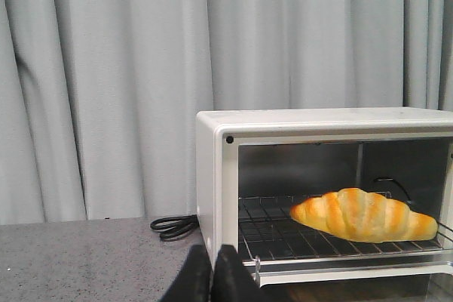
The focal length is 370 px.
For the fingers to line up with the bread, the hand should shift 6.1 inches to the right.
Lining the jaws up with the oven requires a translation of 7.1 inches to the right and 8.9 inches down.
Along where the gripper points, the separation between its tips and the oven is 10.1 inches.
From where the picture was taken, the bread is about 15.6 inches away.
